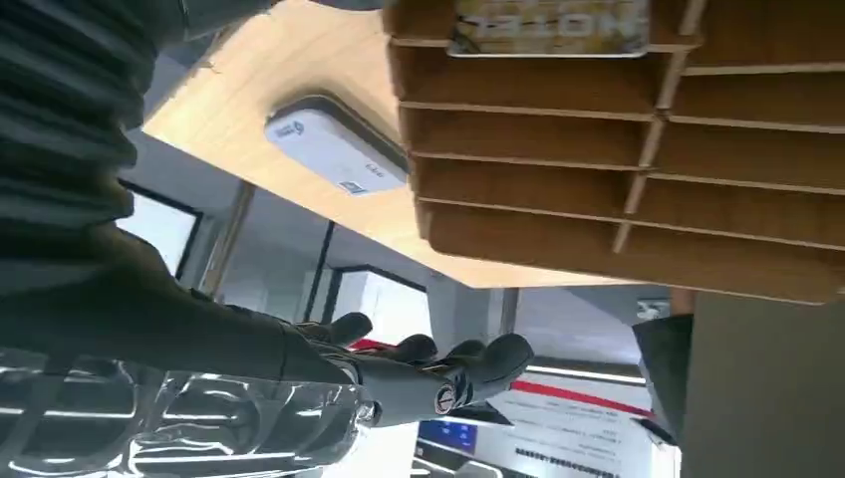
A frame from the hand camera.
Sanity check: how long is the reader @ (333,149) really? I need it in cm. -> 12.8 centimetres
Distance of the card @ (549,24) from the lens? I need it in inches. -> 5.7 inches
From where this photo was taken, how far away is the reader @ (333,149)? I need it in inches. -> 15.0 inches
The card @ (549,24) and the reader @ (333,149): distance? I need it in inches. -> 10.5 inches
